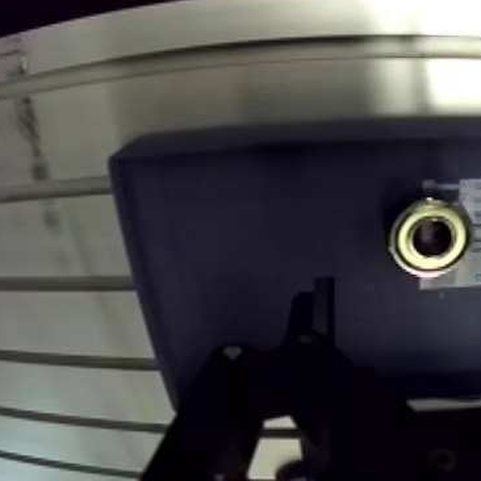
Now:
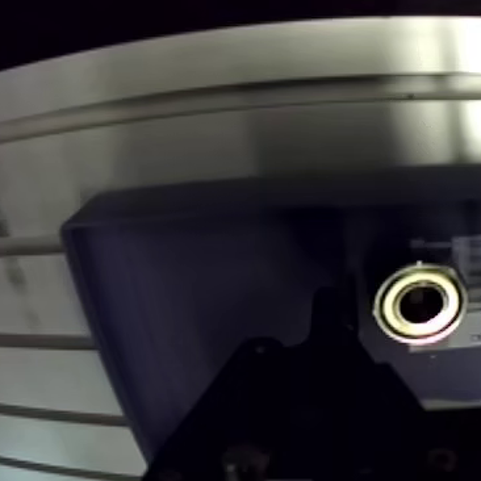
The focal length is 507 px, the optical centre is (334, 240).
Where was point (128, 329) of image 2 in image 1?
[160, 263]
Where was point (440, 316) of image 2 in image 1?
[449, 250]
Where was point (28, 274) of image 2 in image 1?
[63, 215]
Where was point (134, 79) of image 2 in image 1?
[180, 33]
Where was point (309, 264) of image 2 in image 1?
[331, 202]
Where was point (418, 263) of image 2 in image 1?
[429, 199]
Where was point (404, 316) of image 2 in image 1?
[416, 249]
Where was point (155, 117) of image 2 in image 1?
[197, 67]
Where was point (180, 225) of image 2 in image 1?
[216, 164]
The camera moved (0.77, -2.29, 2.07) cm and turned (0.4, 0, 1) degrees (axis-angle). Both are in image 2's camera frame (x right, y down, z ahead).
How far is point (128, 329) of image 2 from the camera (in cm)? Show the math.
In image 1: (160, 263)
Lens distortion: too large to triangulate
Depth ~ 18.6 cm
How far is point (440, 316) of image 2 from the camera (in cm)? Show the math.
In image 1: (449, 250)
Lens distortion: small
With the camera's turn undone = (449, 250) rotated by (-0.4, 0, -1) degrees = (449, 252)
Shift in y = 252 - 316 = -64 px
Pixels from centre = 252 - 240 = 12 px
Depth = (focal length * move down - pixels from centre * move ahead) / shift = (507 * (-2.29) - 12 * 2.07) / (-64) = (-1161.03 - 24.84) / (-64) = -1185.87 / (-64) = 18.5 cm
